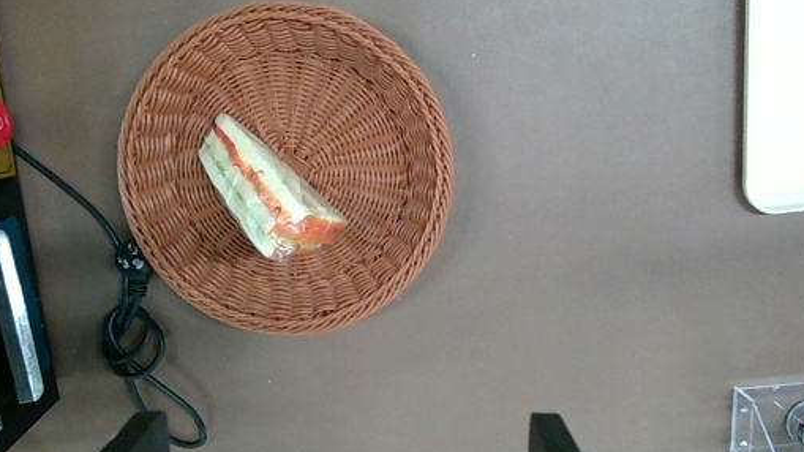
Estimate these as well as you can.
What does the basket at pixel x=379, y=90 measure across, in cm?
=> 29.2 cm
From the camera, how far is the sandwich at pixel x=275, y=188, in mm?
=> 490 mm
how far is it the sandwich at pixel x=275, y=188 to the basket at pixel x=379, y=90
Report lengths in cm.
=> 14.3 cm
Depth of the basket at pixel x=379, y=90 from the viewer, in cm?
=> 56.1 cm
